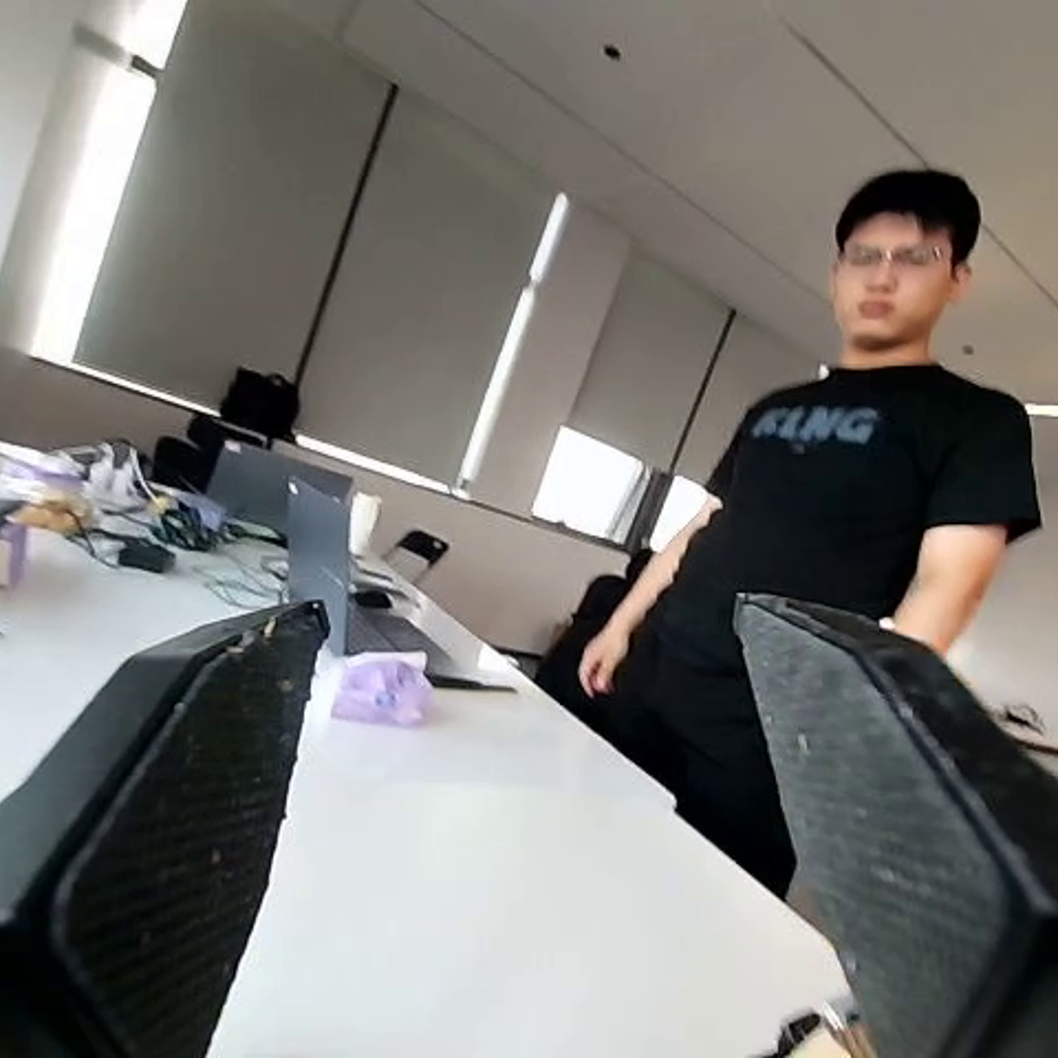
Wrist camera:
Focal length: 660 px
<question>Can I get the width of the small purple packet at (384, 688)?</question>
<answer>~11.0 centimeters</answer>
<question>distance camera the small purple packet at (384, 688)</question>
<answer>~80.2 centimeters</answer>
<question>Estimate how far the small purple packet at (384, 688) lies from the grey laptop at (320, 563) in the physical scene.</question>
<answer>~30.8 centimeters</answer>
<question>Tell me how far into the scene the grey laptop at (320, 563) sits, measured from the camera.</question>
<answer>~102.7 centimeters</answer>
